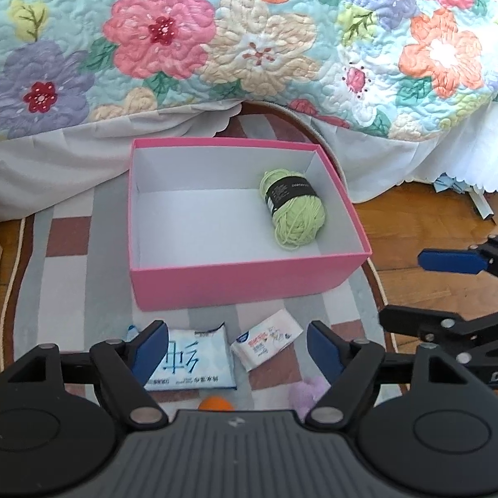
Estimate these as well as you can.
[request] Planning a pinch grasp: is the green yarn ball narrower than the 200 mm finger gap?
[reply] yes
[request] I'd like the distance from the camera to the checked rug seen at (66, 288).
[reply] approximately 365 mm
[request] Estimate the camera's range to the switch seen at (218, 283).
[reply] not visible
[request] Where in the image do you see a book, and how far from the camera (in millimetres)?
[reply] not in the image
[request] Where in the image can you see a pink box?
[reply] (243, 276)
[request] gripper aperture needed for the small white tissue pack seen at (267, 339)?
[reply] approximately 44 mm
